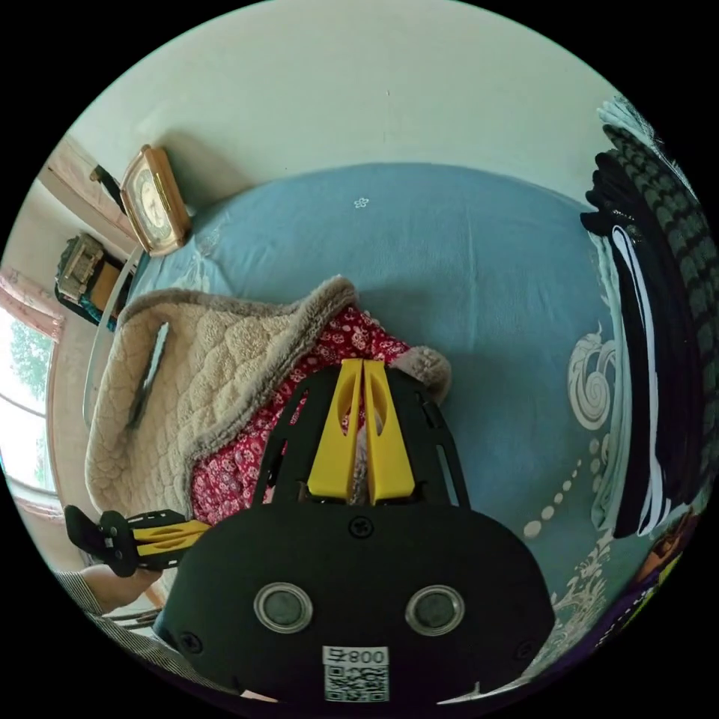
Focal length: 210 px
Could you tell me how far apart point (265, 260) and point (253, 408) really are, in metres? 0.231 m
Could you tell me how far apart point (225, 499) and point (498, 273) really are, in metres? 0.389 m
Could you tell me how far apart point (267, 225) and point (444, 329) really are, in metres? 0.354 m
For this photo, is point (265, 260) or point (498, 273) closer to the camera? point (498, 273)
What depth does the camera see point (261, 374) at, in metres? 0.180 m
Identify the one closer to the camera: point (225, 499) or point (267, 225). point (225, 499)
